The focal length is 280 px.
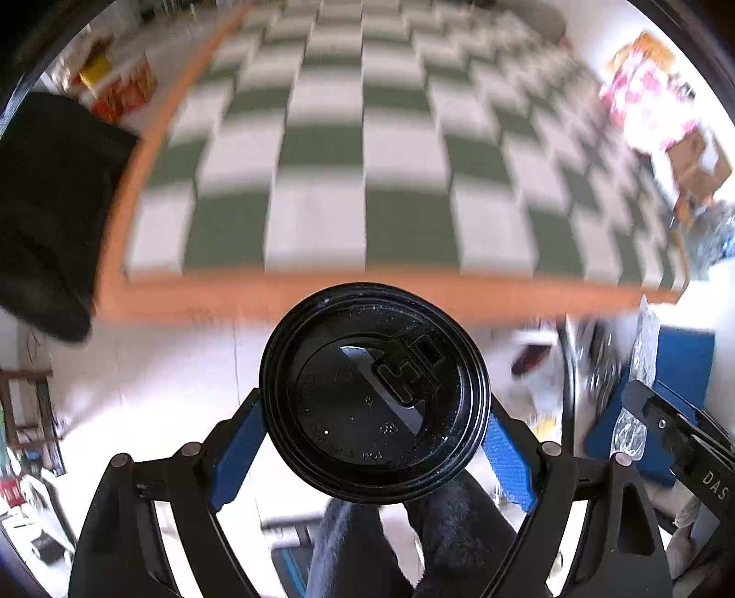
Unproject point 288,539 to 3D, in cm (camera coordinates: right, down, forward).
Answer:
(-29.9, 82.4, 75.5)

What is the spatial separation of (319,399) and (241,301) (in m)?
0.117

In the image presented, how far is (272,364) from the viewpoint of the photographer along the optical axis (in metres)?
0.100

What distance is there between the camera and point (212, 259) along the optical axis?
183 millimetres

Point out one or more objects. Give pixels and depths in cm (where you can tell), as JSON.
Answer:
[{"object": "pink-and-white patterned bag", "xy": [643, 101]}, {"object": "table", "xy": [322, 152], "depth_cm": 20.5}]

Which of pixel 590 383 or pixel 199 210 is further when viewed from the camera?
pixel 590 383

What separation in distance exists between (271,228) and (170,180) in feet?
0.414

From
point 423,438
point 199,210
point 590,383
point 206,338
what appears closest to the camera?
point 423,438

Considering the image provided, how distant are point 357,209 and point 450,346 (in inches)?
5.73

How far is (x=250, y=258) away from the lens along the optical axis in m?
0.187

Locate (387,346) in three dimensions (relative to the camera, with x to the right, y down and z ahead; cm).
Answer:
(0.5, 1.0, 9.1)

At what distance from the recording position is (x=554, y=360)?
0.953 metres

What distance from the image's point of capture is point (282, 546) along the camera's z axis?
28.05 inches

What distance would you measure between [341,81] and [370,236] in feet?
0.642

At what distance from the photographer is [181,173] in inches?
7.50

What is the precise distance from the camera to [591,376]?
515mm

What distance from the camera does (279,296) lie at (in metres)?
0.185

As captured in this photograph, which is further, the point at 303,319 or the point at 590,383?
the point at 590,383
